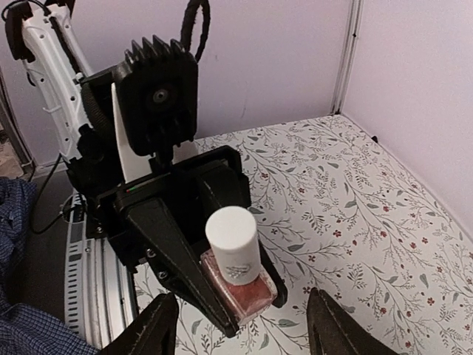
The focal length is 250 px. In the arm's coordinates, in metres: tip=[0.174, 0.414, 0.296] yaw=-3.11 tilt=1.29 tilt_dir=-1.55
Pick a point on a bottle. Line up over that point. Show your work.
Bottle: pixel (232, 265)
Going straight down, the gripper lands at: (240, 305)
Offset right in the picture ≈ -0.002 m
Offset up in the picture ≈ 0.004 m
Picture right, in the arm's axes = (cos(yaw), sin(yaw)) = (cos(-3.11), sin(-3.11)) = (-1.000, -0.032)
Picture up, in the arm's axes = (-sin(yaw), cos(yaw)) = (0.032, -1.000)
Move = offset right * picture right + offset up * picture up = -0.002 * (-1.000, -0.032) + 0.004 * (0.032, -1.000) = (0.002, -0.004) m
New position = tip + move = (0.174, 0.414) + (0.002, -0.004) = (0.176, 0.410) m
Distance to move = sqrt(0.002^2 + (-0.004)^2) = 0.004 m
Lined up to begin with (within 0.02 m)? 0.004 < 0.02, so yes
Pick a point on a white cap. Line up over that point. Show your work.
White cap: pixel (230, 228)
Going straight down, the gripper lands at: (240, 305)
Offset right in the picture ≈ -0.003 m
Offset up in the picture ≈ 0.009 m
Picture right, in the arm's axes = (cos(yaw), sin(yaw)) = (cos(-3.11), sin(-3.11)) = (-1.000, -0.032)
Picture up, in the arm's axes = (-sin(yaw), cos(yaw)) = (0.032, -1.000)
Move = offset right * picture right + offset up * picture up = -0.003 * (-1.000, -0.032) + 0.009 * (0.032, -1.000) = (0.003, -0.009) m
New position = tip + move = (0.174, 0.414) + (0.003, -0.009) = (0.177, 0.405) m
Distance to move = sqrt(0.003^2 + (-0.009)^2) = 0.009 m
Lined up to begin with (within 0.02 m)? 0.009 < 0.02, so yes
